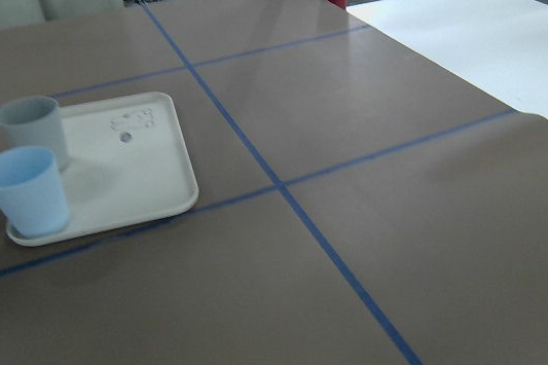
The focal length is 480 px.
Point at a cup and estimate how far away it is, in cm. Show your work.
Pixel: (40, 195)
Endpoints: (11, 149), (36, 236)
Size in pixels = sqrt((36 - 11)^2 + (236 - 149)^2) = 91 px
Actual size: about 10.0 cm
Depth = focal length * actual size / size in pixels = 480 * 10.0 / 91 = 52.7 cm
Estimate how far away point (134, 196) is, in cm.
59.9
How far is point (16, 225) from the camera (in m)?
0.531
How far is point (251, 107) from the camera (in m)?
0.763
